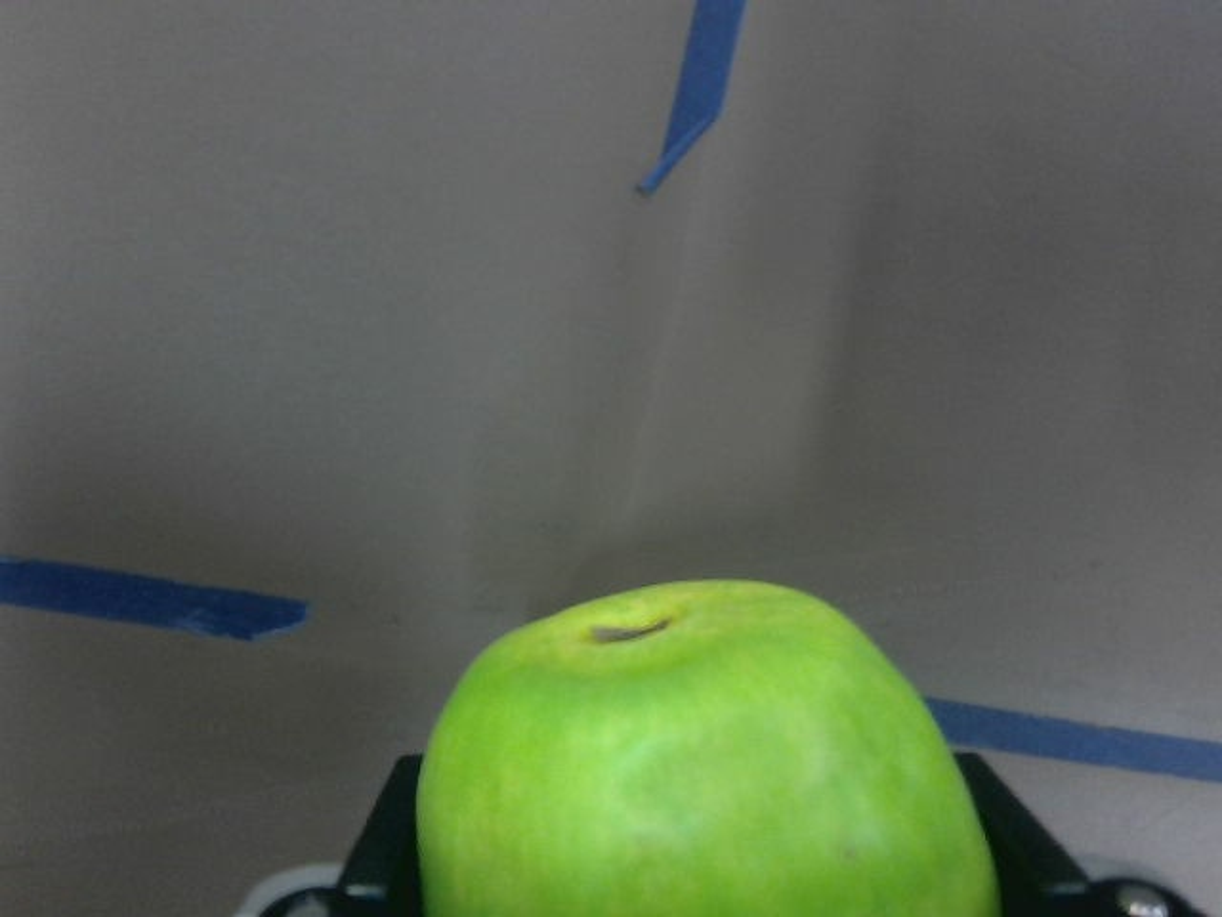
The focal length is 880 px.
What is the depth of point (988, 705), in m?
0.202
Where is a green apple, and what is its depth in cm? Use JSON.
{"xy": [676, 749], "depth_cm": 12.9}
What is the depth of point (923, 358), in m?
0.189
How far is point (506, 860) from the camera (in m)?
0.126
